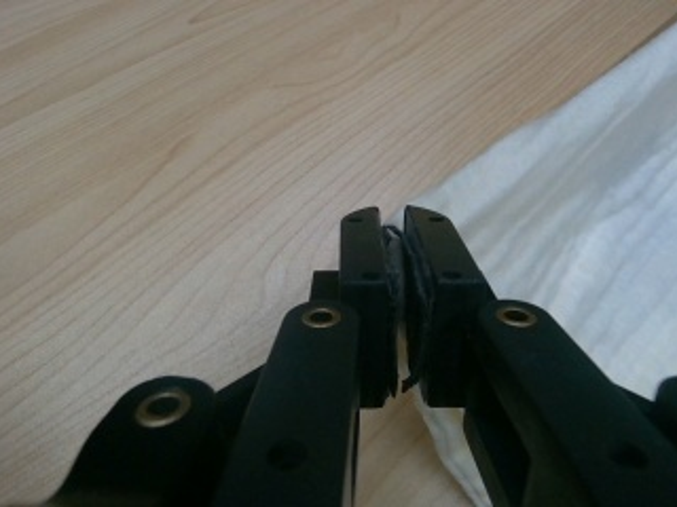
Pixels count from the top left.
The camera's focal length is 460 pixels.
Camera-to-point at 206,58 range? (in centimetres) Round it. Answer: About 22 centimeters.
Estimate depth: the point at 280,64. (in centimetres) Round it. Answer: About 21 centimeters.
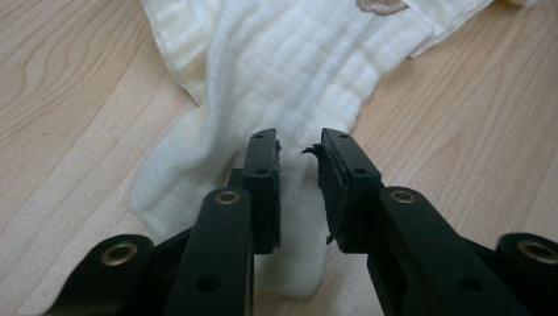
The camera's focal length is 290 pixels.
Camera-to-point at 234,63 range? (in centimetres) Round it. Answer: About 11 centimeters.
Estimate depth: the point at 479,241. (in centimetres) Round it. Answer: About 11 centimeters.
